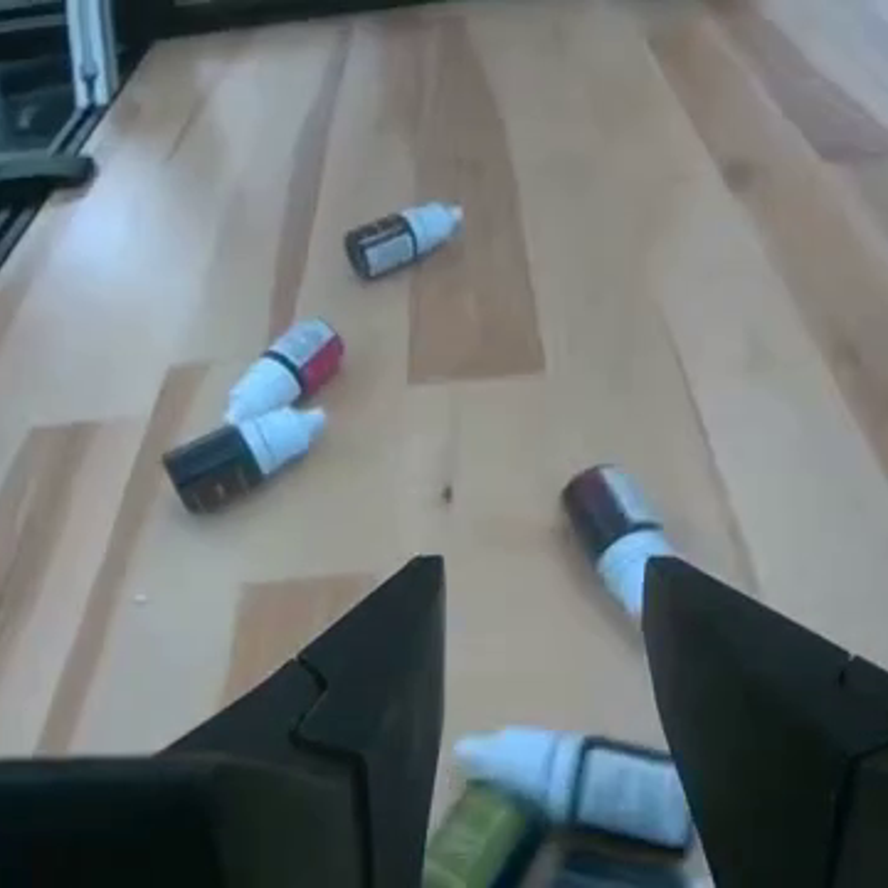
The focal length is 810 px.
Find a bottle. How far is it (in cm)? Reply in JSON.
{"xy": [600, 785], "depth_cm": 15.1}
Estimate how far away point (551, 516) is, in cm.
22.1
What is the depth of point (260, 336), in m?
0.296
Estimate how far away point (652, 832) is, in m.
0.146
